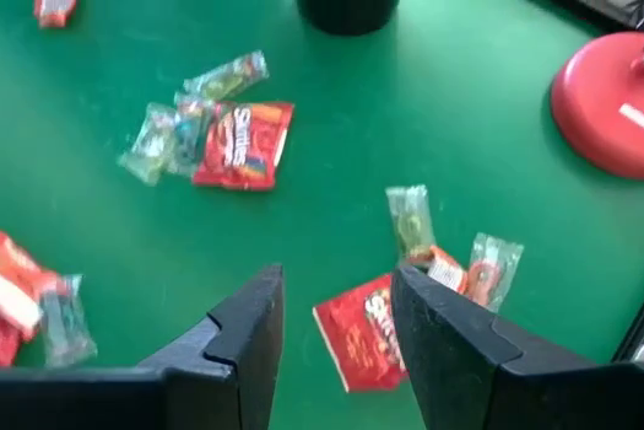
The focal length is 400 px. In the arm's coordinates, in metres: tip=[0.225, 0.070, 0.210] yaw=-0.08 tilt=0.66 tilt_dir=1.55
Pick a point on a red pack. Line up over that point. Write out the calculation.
Red pack: pixel (353, 317)
Spot straight below the gripper: (337, 321)
Offset right in the image: about 0.013 m
Offset up in the image: about 0.003 m
Image right, in the arm's axes = (cos(yaw), sin(yaw)) = (cos(-0.08), sin(-0.08)) = (0.997, -0.080)
Image up, in the arm's axes = (-sin(yaw), cos(yaw)) = (0.080, 0.997)
Move = offset right * image right + offset up * image up = 0.013 * (0.997, -0.080) + 0.003 * (0.080, 0.997) = (0.013, 0.002) m
New position = tip + move = (0.225, 0.070) + (0.013, 0.002) = (0.238, 0.072) m
Distance to move = sqrt(0.013^2 + 0.002^2) = 0.013 m
Already lined up (within 0.02 m)? 0.013 < 0.02, so yes
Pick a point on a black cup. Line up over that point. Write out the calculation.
Black cup: pixel (345, 17)
Spot straight below the gripper: (337, 321)
Offset right in the image: about 0.013 m
Offset up in the image: about 0.288 m
Image right, in the arm's axes = (cos(yaw), sin(yaw)) = (cos(-0.08), sin(-0.08)) = (0.997, -0.080)
Image up, in the arm's axes = (-sin(yaw), cos(yaw)) = (0.080, 0.997)
Move = offset right * image right + offset up * image up = 0.013 * (0.997, -0.080) + 0.288 * (0.080, 0.997) = (0.036, 0.286) m
New position = tip + move = (0.225, 0.070) + (0.036, 0.286) = (0.261, 0.356) m
Distance to move = sqrt(0.036^2 + 0.286^2) = 0.288 m
Already lined up (within 0.02 m)? 0.288 >= 0.02, so no
